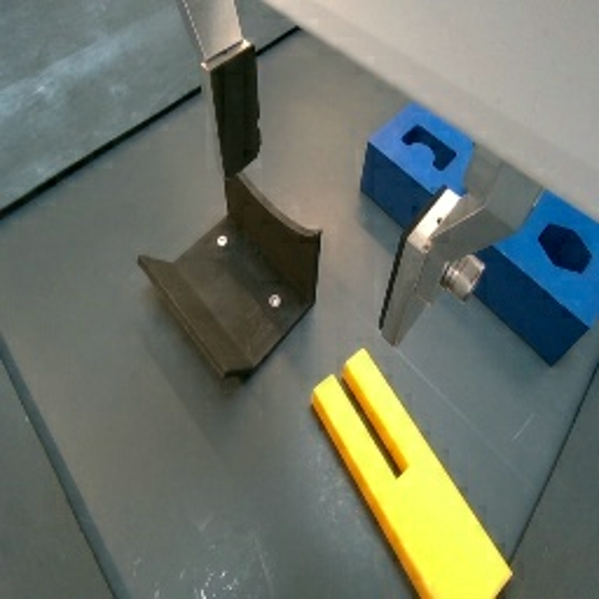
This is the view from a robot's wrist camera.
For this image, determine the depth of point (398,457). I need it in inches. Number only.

10.6

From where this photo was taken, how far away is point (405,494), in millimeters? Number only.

253

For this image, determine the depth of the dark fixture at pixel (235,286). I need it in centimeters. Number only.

34.2

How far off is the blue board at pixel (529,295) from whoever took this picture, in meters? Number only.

0.308

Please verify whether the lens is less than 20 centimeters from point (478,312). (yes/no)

no

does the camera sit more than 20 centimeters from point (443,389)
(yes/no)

yes

